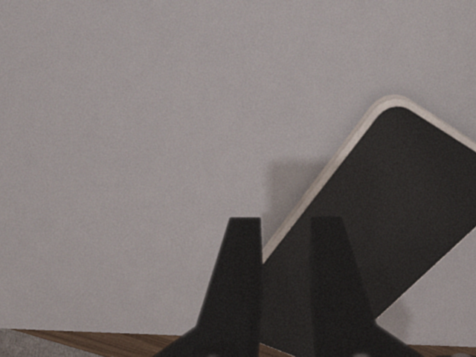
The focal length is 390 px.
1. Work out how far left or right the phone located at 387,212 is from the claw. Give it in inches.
Right by 1.6 inches
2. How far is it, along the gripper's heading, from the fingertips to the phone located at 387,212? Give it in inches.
2.1 inches
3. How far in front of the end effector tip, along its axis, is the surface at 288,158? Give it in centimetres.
6.2 centimetres
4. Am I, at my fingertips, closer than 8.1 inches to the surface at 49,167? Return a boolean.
True
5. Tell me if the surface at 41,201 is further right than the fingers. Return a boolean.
False
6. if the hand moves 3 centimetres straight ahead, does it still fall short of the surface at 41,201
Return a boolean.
True
